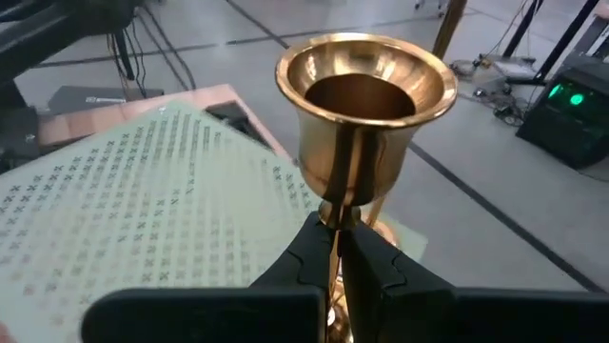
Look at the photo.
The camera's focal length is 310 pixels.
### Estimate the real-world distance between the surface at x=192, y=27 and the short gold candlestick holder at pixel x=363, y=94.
approximately 3.17 m

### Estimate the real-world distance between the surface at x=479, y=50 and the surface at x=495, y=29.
approximately 0.74 m

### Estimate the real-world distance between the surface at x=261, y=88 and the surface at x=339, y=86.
approximately 2.13 m

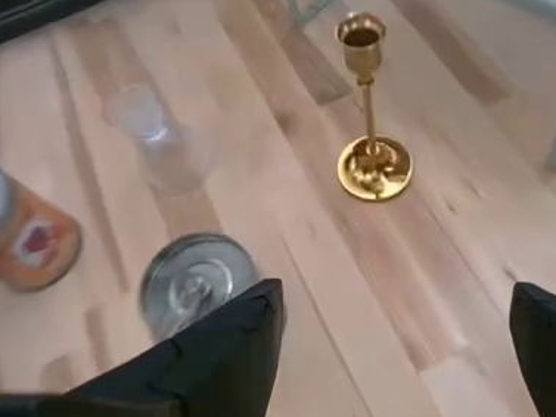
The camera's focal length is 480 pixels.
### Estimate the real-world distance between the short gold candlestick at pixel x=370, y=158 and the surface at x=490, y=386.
approximately 0.21 m

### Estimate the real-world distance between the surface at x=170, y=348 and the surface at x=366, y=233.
approximately 0.33 m

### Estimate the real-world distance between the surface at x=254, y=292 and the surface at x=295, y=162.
approximately 0.35 m

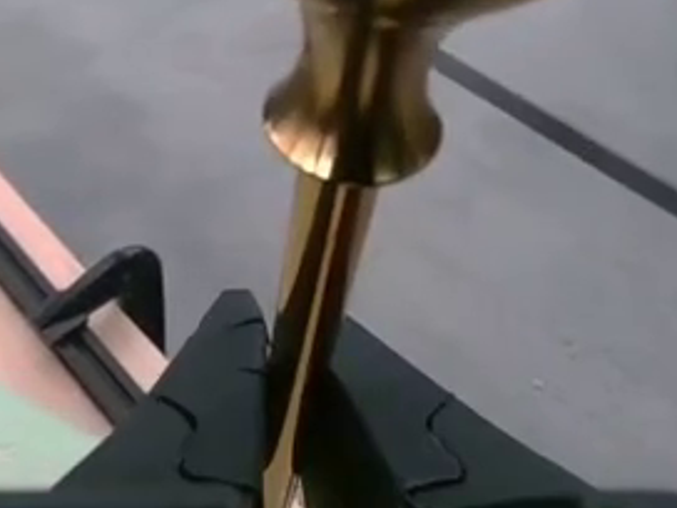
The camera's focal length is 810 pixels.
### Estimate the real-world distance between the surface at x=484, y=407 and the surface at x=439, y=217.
approximately 0.39 m

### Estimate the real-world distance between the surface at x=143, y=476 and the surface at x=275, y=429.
approximately 0.03 m

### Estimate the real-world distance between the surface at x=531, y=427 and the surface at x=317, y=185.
approximately 1.28 m

